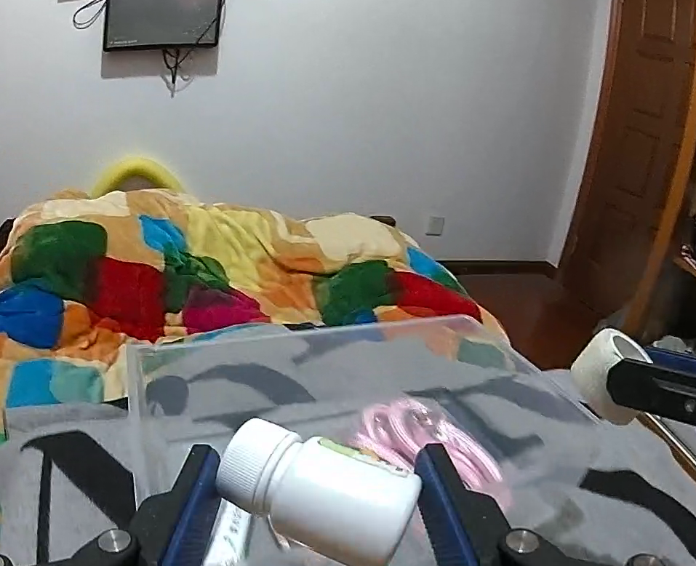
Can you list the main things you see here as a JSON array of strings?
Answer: ["white bottle", "clear plastic bin", "pink coiled cord", "roll of white tape", "multicolored quilt", "gray fabric with black markings", "yellow arched object", "wall-mounted screen", "wall outlet", "wooden door", "gripper jaws"]
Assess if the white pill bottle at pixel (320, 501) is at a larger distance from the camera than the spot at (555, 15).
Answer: No.
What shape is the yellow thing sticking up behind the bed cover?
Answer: A rounded arch
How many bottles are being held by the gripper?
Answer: The gripper is holding one bottle.
